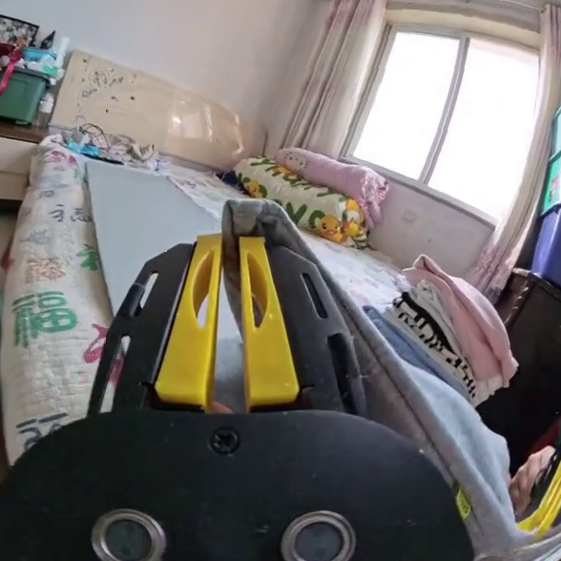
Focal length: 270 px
In camera coordinates, the surface at (381, 147) has a depth of 217 centimetres.
Of the two, the surface at (312, 196) and the surface at (388, 317), the farther is the surface at (312, 196).
The estimated distance from the surface at (191, 39) to the surface at (326, 188) is 172 centimetres.
From the lens, the surface at (231, 82) is about 204 centimetres away.
Measured from the camera, the surface at (326, 188) is 172 centimetres away.
From the camera's viewpoint, the farther of the surface at (191, 39) and the surface at (38, 197) is the surface at (191, 39).
The distance separating the surface at (38, 197) and the surface at (381, 147) is roughly 251 centimetres.
The Euclidean distance from the surface at (388, 317) to the surface at (312, 196) measures 115 centimetres.
